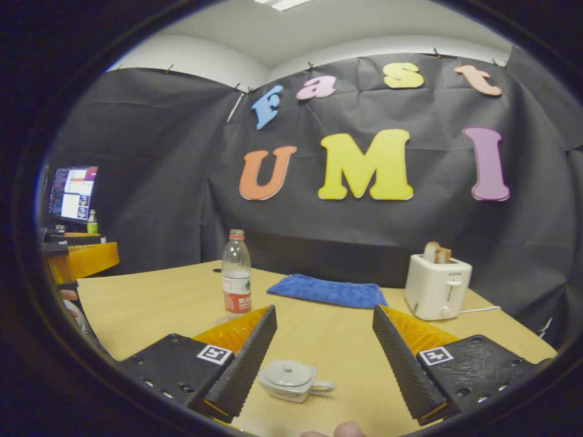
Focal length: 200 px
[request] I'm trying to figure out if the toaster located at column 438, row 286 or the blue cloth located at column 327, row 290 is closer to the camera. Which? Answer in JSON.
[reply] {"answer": "toaster"}
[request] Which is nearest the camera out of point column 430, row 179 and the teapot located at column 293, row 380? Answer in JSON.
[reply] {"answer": "teapot located at column 293, row 380"}
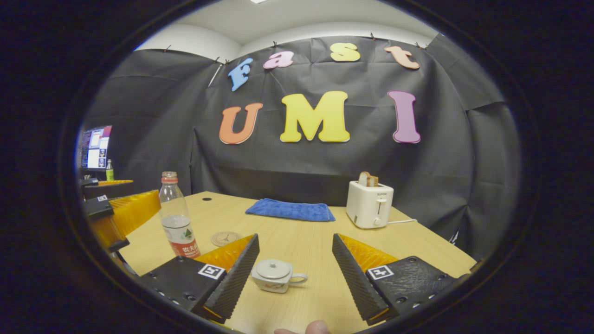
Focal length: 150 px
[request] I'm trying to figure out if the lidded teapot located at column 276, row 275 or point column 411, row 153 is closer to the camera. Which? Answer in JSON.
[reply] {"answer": "lidded teapot located at column 276, row 275"}
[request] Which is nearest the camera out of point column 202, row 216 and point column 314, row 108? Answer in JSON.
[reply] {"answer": "point column 202, row 216"}
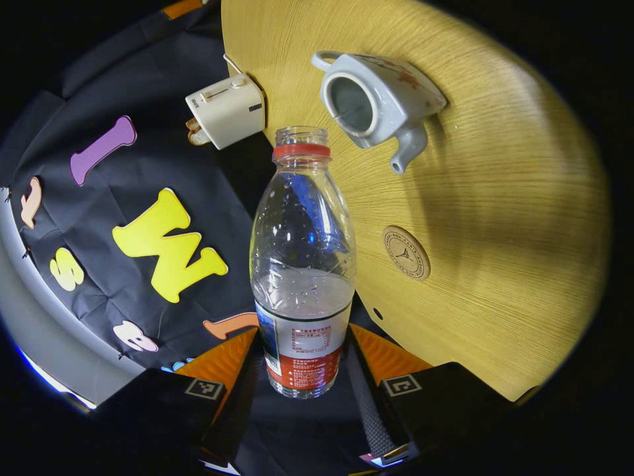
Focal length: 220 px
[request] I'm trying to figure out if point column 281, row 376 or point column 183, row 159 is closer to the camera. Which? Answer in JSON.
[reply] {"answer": "point column 281, row 376"}
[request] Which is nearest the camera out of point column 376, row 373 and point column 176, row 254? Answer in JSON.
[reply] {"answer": "point column 376, row 373"}
